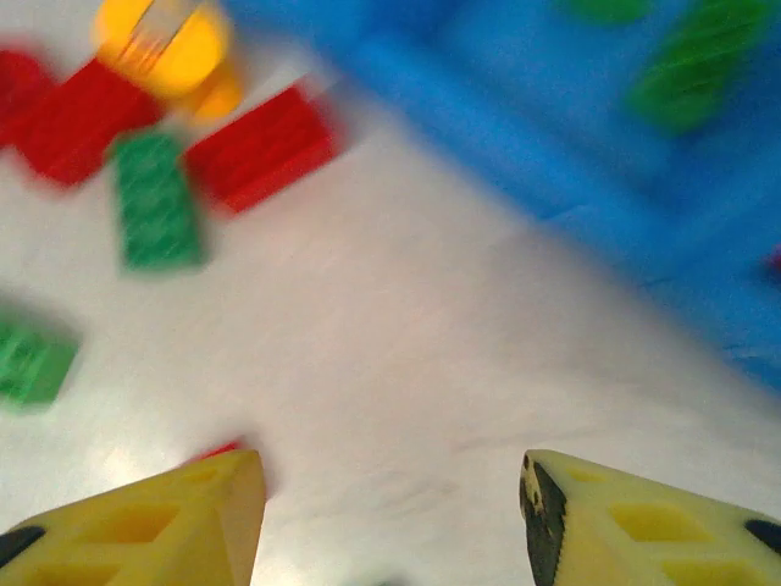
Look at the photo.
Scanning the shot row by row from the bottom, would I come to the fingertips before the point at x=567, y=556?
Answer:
No.
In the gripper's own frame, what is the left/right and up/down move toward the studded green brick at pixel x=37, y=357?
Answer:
Left by 16.1 centimeters, down by 4.9 centimeters.
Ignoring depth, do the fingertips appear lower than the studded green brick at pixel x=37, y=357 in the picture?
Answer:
Yes.
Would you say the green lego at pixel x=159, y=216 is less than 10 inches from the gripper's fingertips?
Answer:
Yes.
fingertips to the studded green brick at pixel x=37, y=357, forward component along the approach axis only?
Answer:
11.4 centimeters.
